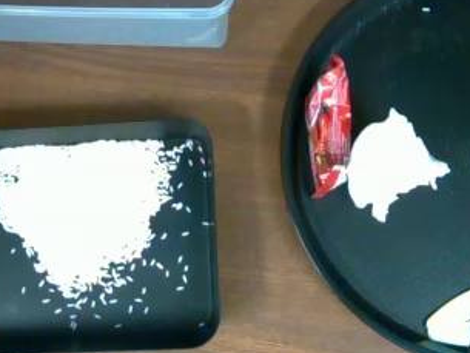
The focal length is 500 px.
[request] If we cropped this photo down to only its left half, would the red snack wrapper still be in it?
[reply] No
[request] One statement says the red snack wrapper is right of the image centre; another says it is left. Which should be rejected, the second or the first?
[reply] The second
